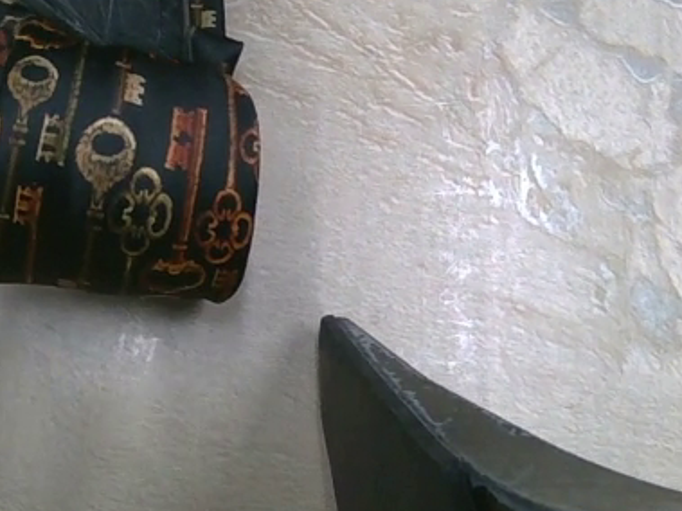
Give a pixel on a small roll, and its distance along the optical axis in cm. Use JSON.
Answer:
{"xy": [116, 195], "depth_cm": 12.3}

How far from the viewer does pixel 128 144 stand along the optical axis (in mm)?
121

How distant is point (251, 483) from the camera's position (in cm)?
15.1

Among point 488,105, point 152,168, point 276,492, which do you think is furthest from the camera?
point 488,105

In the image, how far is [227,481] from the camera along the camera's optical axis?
0.15 m

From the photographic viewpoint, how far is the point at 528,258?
171 mm

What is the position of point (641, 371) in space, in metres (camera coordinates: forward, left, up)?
(0.171, -0.058, -0.023)

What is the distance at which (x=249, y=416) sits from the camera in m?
0.15

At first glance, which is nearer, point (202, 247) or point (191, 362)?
point (202, 247)

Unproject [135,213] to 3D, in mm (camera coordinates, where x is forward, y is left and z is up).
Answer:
(125, 34, 7)

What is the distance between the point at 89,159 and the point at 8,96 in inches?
0.65

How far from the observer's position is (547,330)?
0.553ft

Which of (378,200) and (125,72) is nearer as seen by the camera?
(125,72)

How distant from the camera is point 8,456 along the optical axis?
0.14 m

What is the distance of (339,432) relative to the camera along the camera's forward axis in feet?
0.43

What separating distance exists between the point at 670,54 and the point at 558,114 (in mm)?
31

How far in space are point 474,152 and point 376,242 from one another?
29 millimetres

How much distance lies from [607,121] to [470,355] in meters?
0.06
